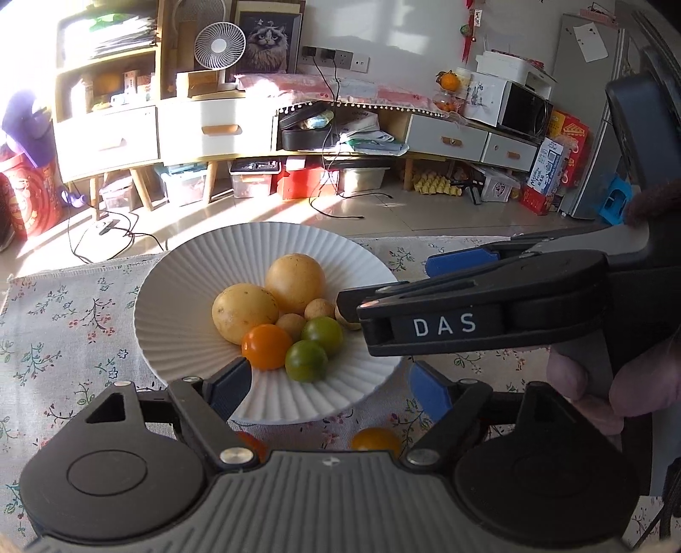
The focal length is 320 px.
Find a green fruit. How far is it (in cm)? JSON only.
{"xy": [306, 357], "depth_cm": 19.0}
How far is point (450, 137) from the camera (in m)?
1.199
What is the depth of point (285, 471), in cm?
5.2
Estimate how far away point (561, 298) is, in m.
0.067
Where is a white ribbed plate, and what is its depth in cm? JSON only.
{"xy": [178, 338], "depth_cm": 20.5}
